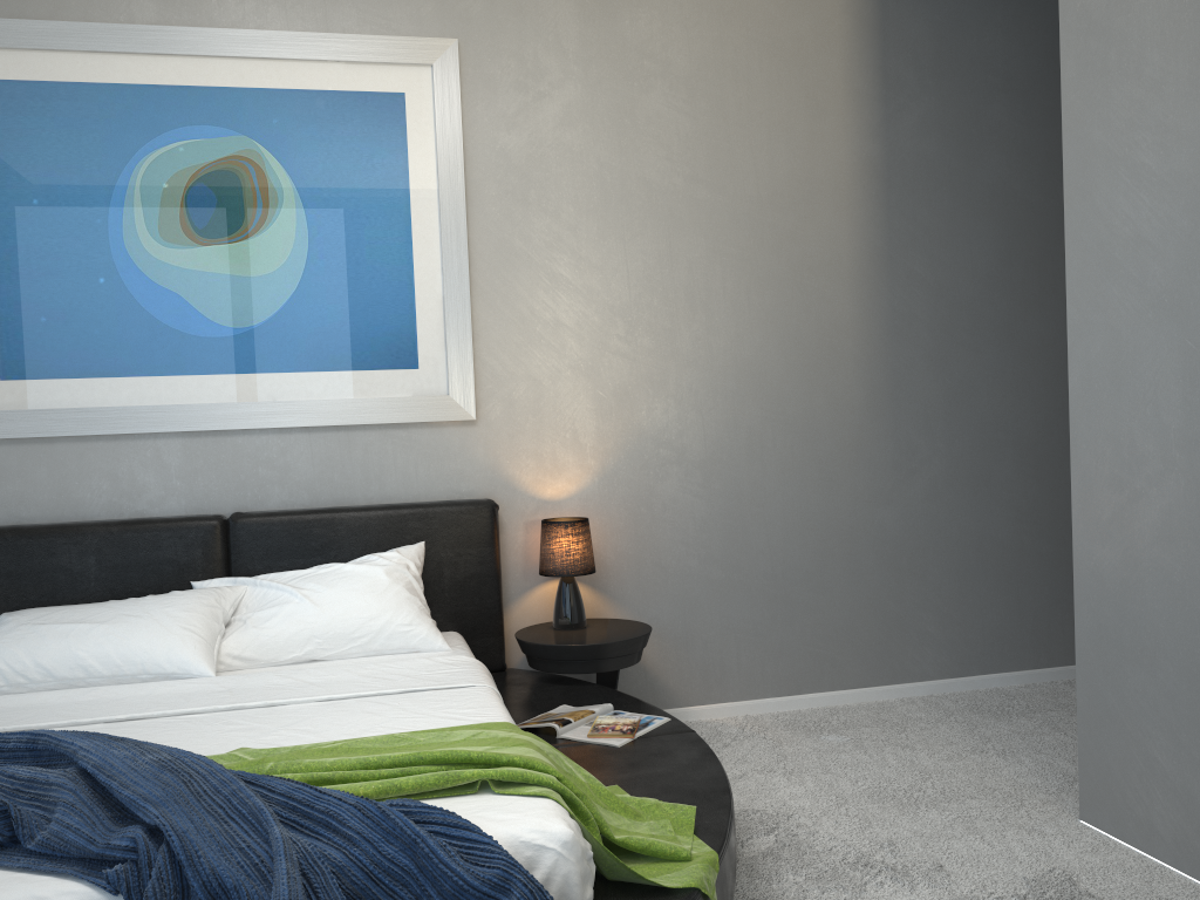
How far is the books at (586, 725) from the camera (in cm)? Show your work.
Edge pixels: (519, 726), (670, 718)
Real span ≈ 45.0 cm
Apparent span = √((670 − 519)² + (726 − 718)²) = 151 px
Focal length ≈ 1040 px
Distance = focal length × real span / apparent span = 1040 × 45.0 / 151 = 309.9 cm
